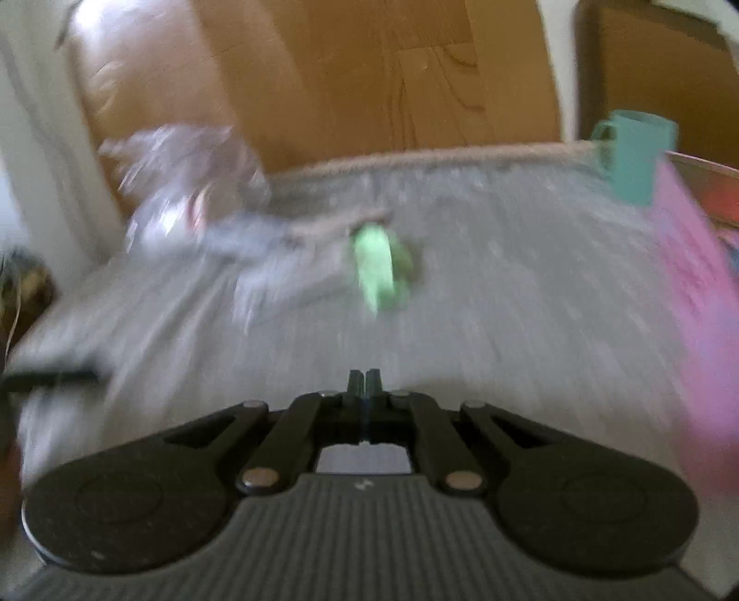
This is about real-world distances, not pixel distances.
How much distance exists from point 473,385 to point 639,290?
0.145 metres

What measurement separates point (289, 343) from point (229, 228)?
199 millimetres

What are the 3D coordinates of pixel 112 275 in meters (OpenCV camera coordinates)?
(-0.413, -0.032, 0.459)

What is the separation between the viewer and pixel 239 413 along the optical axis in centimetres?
8.1

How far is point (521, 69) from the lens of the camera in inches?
11.55

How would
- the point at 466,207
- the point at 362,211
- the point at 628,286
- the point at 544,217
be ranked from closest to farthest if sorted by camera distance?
1. the point at 628,286
2. the point at 544,217
3. the point at 466,207
4. the point at 362,211

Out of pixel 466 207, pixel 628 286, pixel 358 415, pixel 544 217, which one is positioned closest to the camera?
pixel 358 415

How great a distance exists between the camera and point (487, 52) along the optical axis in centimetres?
29.1

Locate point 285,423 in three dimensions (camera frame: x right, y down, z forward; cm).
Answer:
(-1.8, 3.1, 7.5)

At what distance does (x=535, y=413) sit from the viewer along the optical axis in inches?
5.34

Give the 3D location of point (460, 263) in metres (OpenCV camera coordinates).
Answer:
(0.077, -0.024, 0.253)

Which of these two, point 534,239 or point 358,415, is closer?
point 358,415

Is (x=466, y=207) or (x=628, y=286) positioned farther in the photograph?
(x=466, y=207)

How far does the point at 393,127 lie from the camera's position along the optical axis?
0.375 m

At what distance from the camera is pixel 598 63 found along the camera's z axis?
0.797ft

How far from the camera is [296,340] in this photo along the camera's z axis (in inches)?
8.72

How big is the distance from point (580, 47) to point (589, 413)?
1.246 feet

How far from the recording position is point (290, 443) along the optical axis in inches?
2.63

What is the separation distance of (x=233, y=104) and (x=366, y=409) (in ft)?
1.447

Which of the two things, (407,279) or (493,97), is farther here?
(493,97)

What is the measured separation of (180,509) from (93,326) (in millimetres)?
409

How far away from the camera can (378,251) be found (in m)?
0.262

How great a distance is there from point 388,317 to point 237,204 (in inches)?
10.93
